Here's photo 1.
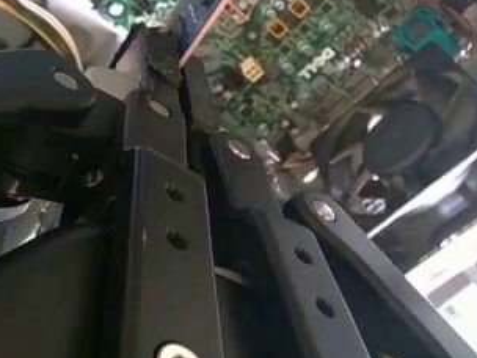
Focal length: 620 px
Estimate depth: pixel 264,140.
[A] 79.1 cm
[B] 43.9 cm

B

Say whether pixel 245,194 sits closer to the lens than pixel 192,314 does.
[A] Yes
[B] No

B

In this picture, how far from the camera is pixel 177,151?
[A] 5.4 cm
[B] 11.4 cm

B

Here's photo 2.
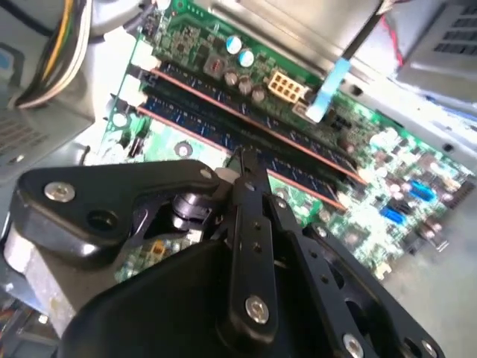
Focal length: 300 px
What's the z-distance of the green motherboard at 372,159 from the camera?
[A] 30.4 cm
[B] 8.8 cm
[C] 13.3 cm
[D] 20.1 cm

D

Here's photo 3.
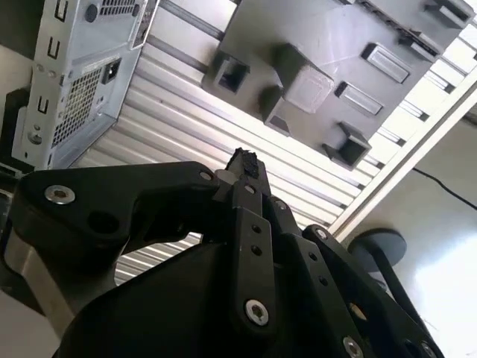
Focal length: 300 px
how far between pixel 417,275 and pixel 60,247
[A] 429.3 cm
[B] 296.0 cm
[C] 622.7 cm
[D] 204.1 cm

D

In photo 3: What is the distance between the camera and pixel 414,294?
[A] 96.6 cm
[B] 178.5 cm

B

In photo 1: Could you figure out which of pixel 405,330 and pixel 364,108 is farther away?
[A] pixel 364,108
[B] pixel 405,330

A

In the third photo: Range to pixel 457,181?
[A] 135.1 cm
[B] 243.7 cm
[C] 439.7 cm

A

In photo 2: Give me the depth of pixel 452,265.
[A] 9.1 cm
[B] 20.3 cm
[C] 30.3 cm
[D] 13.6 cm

B

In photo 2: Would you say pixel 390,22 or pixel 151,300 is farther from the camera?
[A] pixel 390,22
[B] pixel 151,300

A

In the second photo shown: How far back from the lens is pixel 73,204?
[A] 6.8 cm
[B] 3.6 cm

A

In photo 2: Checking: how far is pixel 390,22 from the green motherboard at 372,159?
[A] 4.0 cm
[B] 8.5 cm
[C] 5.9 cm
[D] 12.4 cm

B

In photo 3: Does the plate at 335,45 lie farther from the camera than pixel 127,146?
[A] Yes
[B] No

B

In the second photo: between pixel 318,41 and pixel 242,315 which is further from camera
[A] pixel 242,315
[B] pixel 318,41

B

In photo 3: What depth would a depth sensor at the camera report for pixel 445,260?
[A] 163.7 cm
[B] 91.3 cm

A

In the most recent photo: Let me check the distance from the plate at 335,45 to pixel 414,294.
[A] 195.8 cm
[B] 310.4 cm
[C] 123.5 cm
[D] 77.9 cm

A

